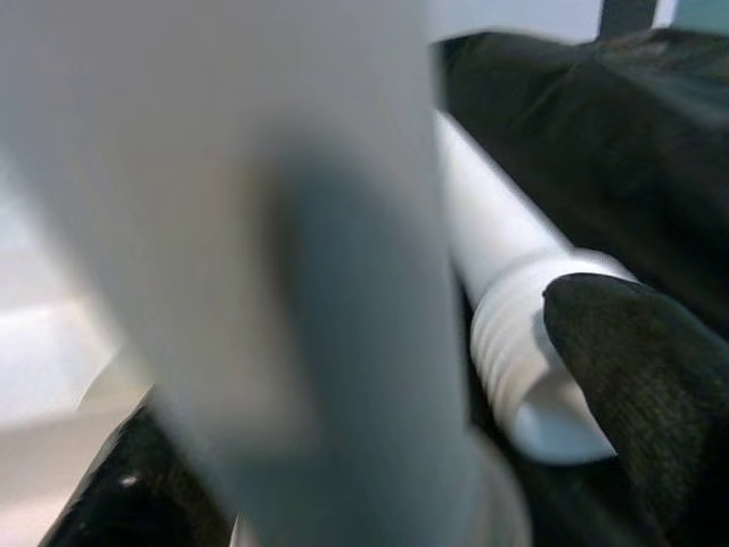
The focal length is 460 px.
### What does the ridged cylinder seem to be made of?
It seems to be made of plastic.

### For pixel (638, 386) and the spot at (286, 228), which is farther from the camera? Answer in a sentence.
Of pixel (638, 386) and the spot at (286, 228), the one farther from the camera is the spot at (286, 228).

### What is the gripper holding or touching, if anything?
a white tube-like object with ridges

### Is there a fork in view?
No, there is no fork in view.

